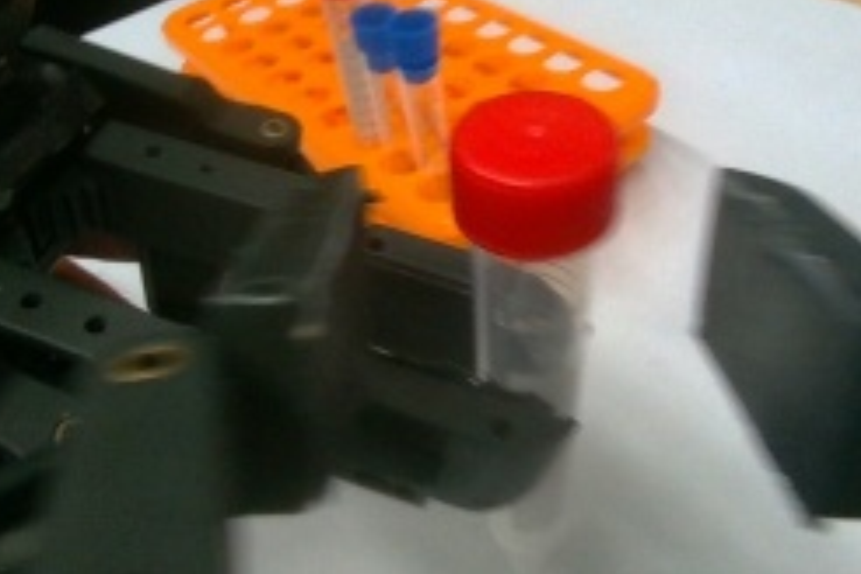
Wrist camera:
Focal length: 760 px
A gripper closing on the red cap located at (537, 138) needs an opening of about 15 mm.
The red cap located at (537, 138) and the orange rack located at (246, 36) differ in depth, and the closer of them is the red cap.
